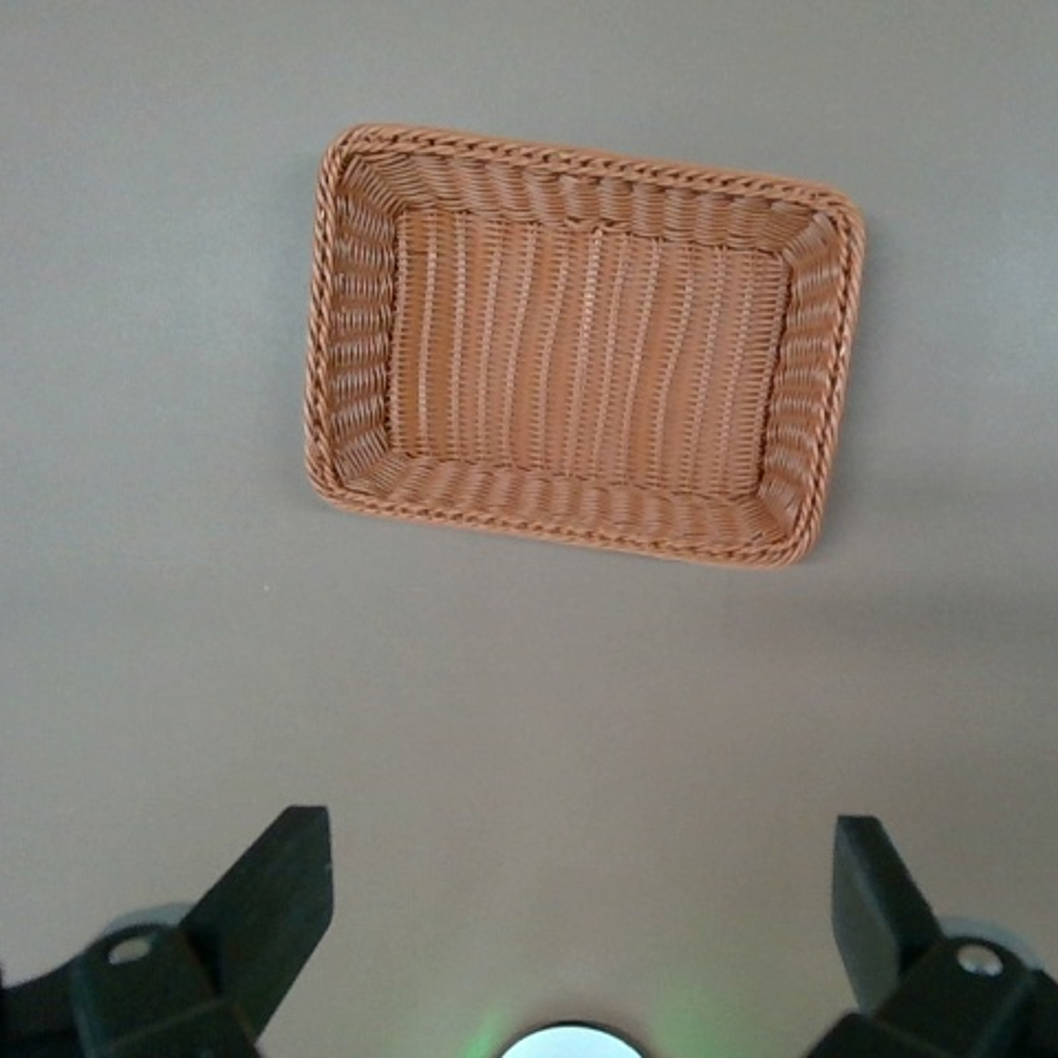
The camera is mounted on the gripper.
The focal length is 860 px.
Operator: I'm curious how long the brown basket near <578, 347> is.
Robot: 34.3 centimeters
